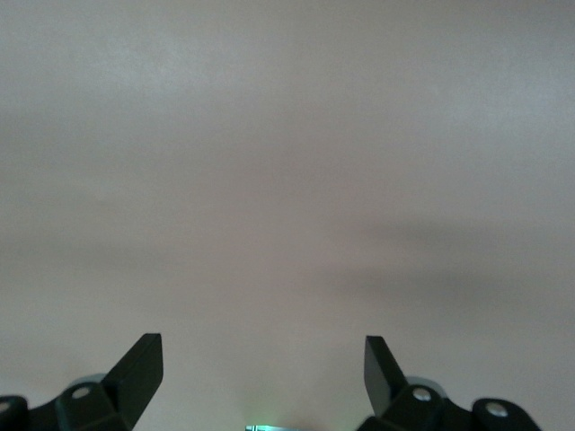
Question: Give me the range from the camera to point (x=340, y=295). Round it. Answer in a sentence.
Answer: The camera is 22 in from point (x=340, y=295).

Question: Tell me how much more distant point (x=270, y=381) is than point (x=550, y=162). Round it. Tell me briefly.
Answer: By about 4 in.

Question: For this image, is the camera closer to point (x=392, y=241) or not, when compared with point (x=113, y=403)? Return a boolean.
Answer: false

Question: What is the depth value of point (x=464, y=157)? Round it. Answer in a sentence.
Answer: It's about 20 in away.

Question: camera to point (x=443, y=290) distance pls
Round it. Answer in a sentence.
Answer: I'd estimate 22 in.

